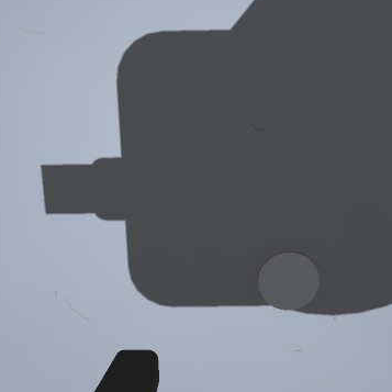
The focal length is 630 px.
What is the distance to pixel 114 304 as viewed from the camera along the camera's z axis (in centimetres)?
25.8

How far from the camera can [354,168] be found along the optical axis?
24.0 centimetres

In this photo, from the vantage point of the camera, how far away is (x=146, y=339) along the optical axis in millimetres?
261

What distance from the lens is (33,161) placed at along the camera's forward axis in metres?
0.245

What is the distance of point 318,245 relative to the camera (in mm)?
247

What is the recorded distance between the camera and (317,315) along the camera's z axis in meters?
0.254

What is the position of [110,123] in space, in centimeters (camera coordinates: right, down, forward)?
(-3.2, -2.7, 24.0)

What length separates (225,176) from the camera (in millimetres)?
243

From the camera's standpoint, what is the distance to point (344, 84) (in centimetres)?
23.3

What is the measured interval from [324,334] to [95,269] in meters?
0.098

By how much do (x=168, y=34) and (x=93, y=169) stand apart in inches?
2.30

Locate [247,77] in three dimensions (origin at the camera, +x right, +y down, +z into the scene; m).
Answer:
(0.019, -0.044, 0.234)
